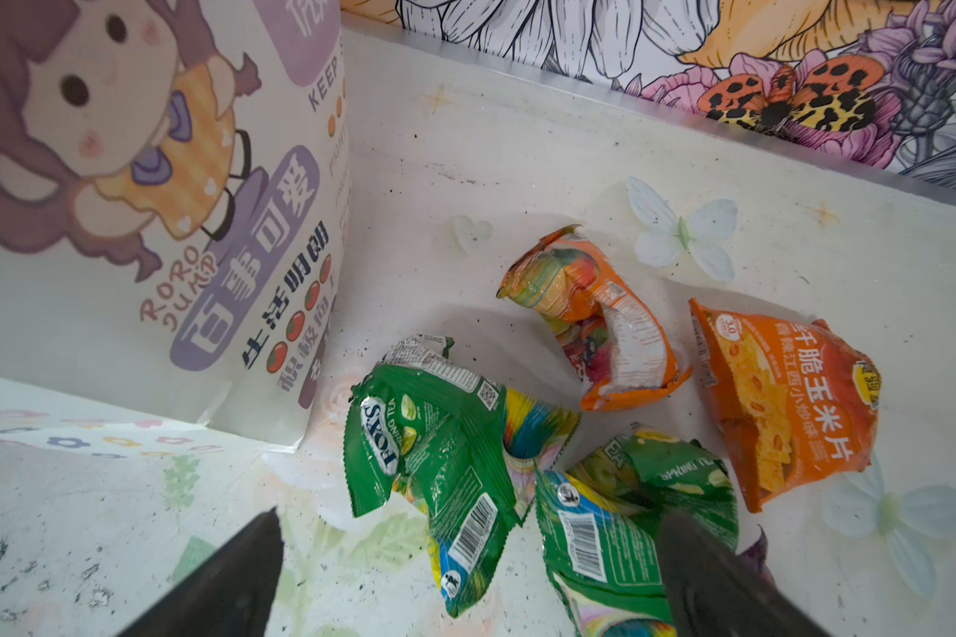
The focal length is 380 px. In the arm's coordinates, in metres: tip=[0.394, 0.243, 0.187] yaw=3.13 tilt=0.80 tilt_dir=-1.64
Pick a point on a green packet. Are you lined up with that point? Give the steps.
Green packet: at (448, 440)
Going straight down, the gripper lands at: (453, 494)
Offset right in the image ≈ -0.002 m
Offset up in the image ≈ 0.025 m
Image right, in the arm's axes = (cos(yaw), sin(yaw)) = (cos(3.13), sin(3.13)) = (-1.000, 0.012)
Image up, in the arm's axes = (-sin(yaw), cos(yaw)) = (-0.012, -1.000)
Move = offset right · image right + offset up · image up = -0.002 · (-1.000, 0.012) + 0.025 · (-0.012, -1.000) = (0.002, -0.025) m
Target = tip + move = (0.394, 0.243) + (0.002, -0.025) = (0.396, 0.218) m
Length of the move = √(0.002² + (-0.025)²) = 0.025 m
Lined up (within 0.02 m)? 0.025 ≥ 0.02, so no
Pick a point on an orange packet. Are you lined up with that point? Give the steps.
Orange packet: at (792, 385)
Going straight down, the gripper lands at: (453, 494)
Offset right in the image ≈ 0.237 m
Offset up in the image ≈ 0.061 m
Image right, in the arm's axes = (cos(yaw), sin(yaw)) = (cos(3.13), sin(3.13)) = (-1.000, 0.012)
Image up, in the arm's axes = (-sin(yaw), cos(yaw)) = (-0.012, -1.000)
Move = offset right · image right + offset up · image up = 0.237 · (-1.000, 0.012) + 0.061 · (-0.012, -1.000) = (-0.238, -0.058) m
Target = tip + move = (0.394, 0.243) + (-0.238, -0.058) = (0.156, 0.185) m
Length of the move = √((-0.238)² + (-0.058)²) = 0.245 m
Lined up (within 0.02 m)? 0.245 ≥ 0.02, so no
